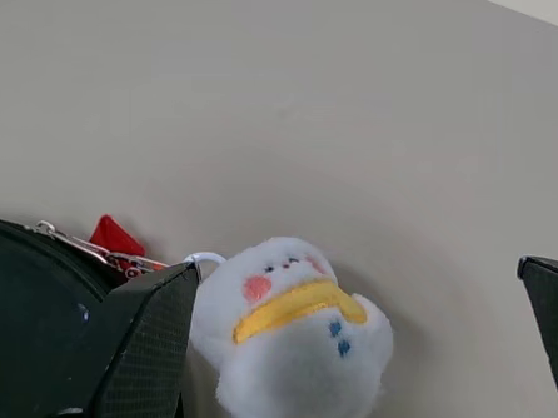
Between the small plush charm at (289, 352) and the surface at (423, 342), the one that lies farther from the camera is the surface at (423, 342).
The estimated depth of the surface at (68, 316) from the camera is 16.7 cm.
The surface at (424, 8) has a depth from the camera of 30.6 cm.
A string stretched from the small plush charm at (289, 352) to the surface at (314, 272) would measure 2.8 cm.
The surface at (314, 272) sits 15.1 cm from the camera.
